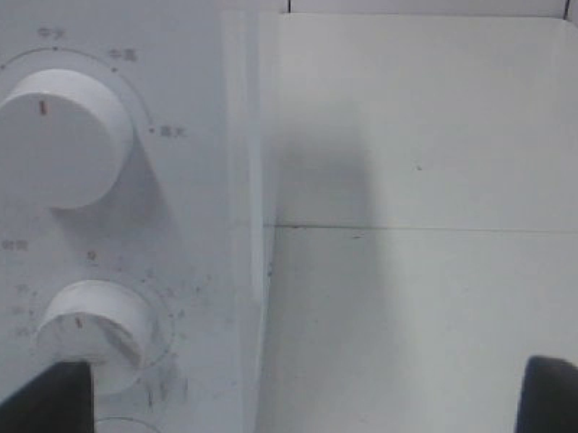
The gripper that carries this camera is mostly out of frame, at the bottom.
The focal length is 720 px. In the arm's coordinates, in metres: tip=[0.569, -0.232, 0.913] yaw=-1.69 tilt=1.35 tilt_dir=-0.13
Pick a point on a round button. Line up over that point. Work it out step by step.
Round button: at (61, 132)
Spot straight below the gripper: below the image
Offset right in the image: about -0.065 m
Offset up in the image: about 0.098 m
Image right, in the arm's axes = (cos(yaw), sin(yaw)) = (cos(-1.69), sin(-1.69)) = (-0.119, -0.993)
Image up, in the arm's axes = (-sin(yaw), cos(yaw)) = (0.993, -0.119)
Move = offset right * image right + offset up * image up = -0.065 * (-0.119, -0.993) + 0.098 * (0.993, -0.119) = (0.105, 0.053) m
Target = tip + move = (0.569, -0.232) + (0.105, 0.053) = (0.674, -0.179) m
Length of the move = sqrt(0.105^2 + 0.053^2) = 0.118 m
Lined up before the move (within 0.02 m)? 0.118 >= 0.02, so no
